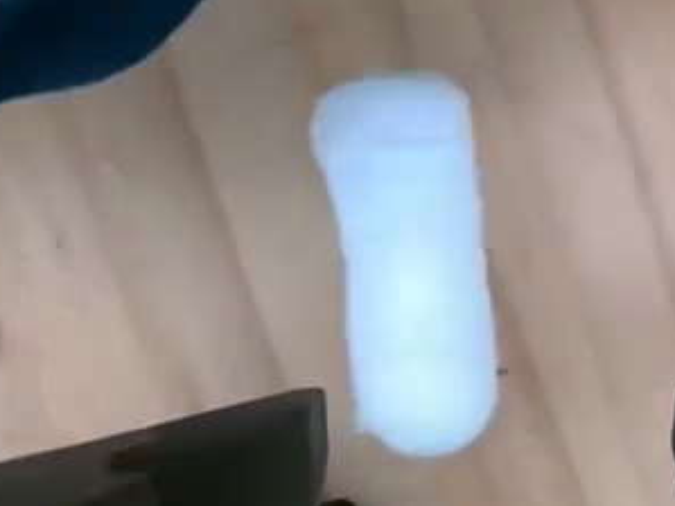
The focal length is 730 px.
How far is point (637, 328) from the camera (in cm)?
16.1
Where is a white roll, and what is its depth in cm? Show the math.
Location: (393, 138)
Opposite edges: (384, 78), (434, 454)
Size in the image = sqrt((434 - 384)^2 + (454 - 78)^2) = 379 px
True size: about 8.1 cm
Depth = focal length * true size / size in the image = 730 * 8.1 / 379 = 15.6 cm
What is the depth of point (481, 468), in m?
0.167
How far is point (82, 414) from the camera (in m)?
0.172
